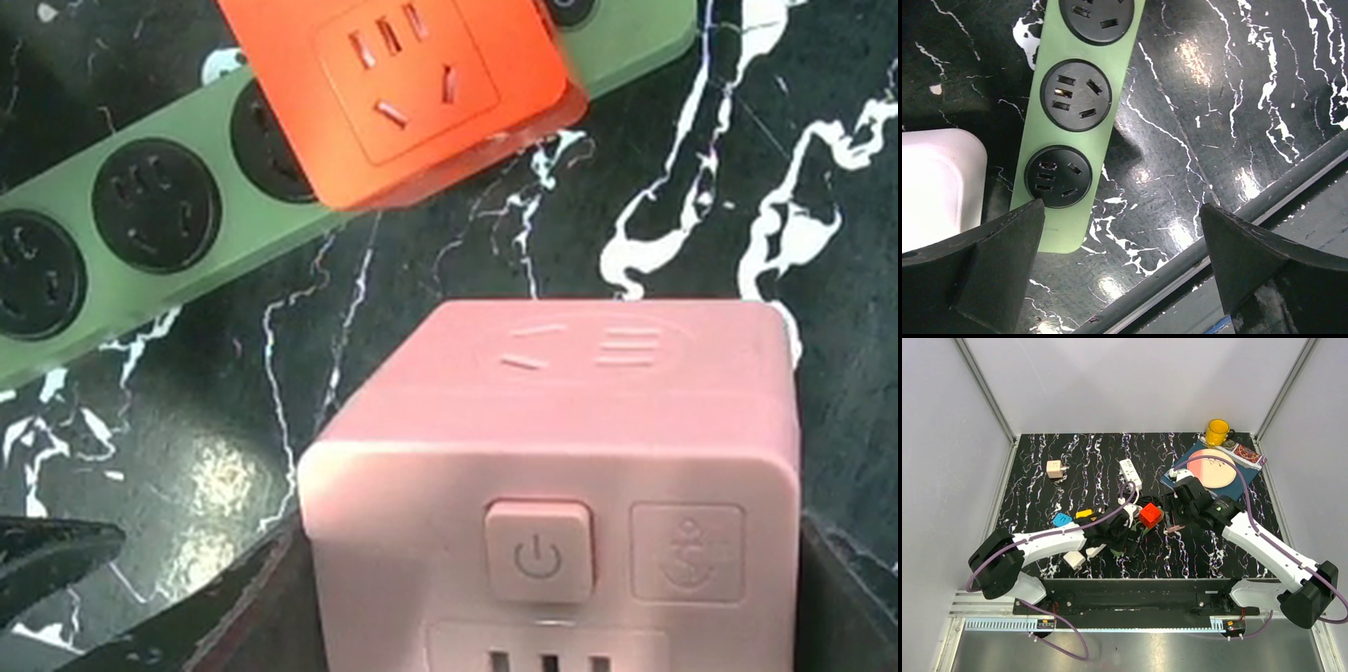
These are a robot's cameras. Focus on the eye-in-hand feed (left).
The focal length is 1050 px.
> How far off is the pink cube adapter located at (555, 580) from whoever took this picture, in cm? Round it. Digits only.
12
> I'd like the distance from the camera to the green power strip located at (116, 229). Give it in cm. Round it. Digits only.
30
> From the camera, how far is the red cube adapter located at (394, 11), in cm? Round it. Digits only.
22
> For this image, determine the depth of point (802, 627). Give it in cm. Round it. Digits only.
13
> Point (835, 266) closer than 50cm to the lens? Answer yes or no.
Yes
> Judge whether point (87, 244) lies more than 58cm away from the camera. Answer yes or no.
No
